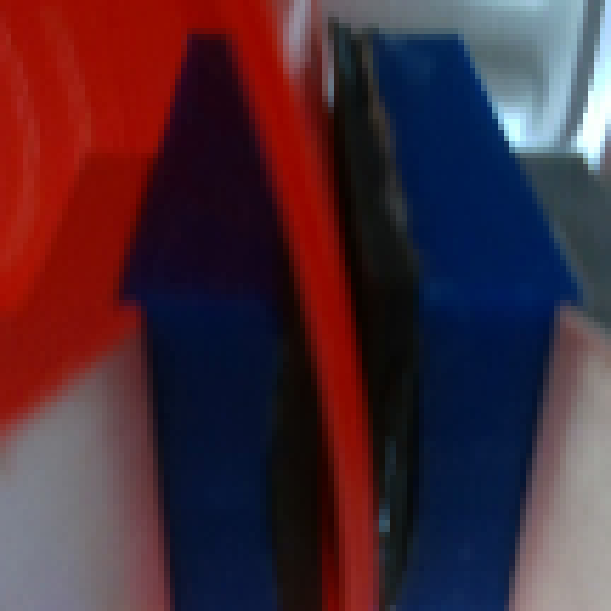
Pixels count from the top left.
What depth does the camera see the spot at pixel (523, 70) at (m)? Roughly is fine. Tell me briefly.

Depth: 0.25 m.

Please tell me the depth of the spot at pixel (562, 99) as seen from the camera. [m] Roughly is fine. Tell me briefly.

Estimated at 0.25 m.

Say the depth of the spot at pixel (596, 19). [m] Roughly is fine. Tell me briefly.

It's roughly 0.24 m from the lens.

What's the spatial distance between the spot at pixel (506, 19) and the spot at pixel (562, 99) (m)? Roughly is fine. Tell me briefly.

0.03 m or so.

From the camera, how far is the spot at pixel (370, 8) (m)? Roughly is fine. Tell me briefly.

The spot at pixel (370, 8) sits about 0.25 m away.

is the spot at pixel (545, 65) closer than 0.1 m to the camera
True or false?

false

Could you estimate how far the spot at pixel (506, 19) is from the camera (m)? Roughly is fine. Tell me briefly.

That's 0.24 m.

